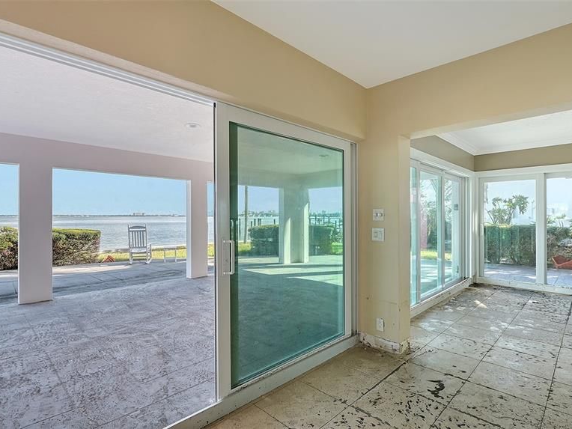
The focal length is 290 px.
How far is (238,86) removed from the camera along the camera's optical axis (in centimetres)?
193

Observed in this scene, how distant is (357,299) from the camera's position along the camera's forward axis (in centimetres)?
315

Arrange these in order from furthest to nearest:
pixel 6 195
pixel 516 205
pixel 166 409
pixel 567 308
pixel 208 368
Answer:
pixel 6 195, pixel 516 205, pixel 567 308, pixel 208 368, pixel 166 409

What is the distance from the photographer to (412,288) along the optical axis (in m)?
4.09

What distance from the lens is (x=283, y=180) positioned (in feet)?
8.17

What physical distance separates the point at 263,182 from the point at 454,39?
1767 mm

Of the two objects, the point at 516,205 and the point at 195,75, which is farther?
the point at 516,205

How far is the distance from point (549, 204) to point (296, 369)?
5.72 meters

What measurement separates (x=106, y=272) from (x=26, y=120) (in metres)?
4.63

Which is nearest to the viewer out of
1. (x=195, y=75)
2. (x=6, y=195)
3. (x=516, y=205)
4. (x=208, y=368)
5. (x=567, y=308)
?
(x=195, y=75)

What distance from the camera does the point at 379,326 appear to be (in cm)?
301

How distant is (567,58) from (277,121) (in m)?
2.01

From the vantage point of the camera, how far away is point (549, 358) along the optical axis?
292 cm

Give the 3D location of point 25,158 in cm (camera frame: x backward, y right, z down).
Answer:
(-430, -400, -86)

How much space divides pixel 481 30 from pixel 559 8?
0.40 metres

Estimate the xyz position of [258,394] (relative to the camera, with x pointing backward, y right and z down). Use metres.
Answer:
(-2.17, -0.21, 1.33)

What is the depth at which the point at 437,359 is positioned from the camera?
9.36ft

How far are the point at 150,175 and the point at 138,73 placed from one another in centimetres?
456

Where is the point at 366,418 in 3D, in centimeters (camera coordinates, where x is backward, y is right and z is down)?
(-197, 52, 134)

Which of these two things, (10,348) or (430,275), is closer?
(10,348)

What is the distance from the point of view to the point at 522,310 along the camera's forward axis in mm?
4431

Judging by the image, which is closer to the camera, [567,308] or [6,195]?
[567,308]

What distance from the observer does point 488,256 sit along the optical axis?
20.1ft
